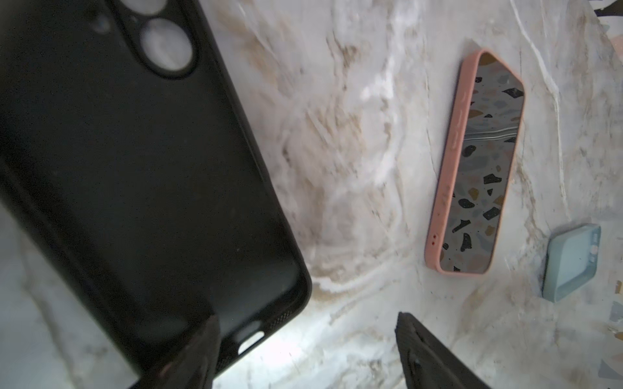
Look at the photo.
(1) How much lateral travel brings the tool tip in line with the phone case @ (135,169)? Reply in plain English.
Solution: It comes to 6.1 cm to the left.
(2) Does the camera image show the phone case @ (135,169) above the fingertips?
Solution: Yes.
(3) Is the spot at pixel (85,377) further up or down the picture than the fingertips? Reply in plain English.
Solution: In the picture, the spot at pixel (85,377) appears further down.
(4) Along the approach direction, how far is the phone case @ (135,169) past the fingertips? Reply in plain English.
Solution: 1.5 cm forward.
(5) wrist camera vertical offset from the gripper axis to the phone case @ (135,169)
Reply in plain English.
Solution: It's 6.3 cm up.
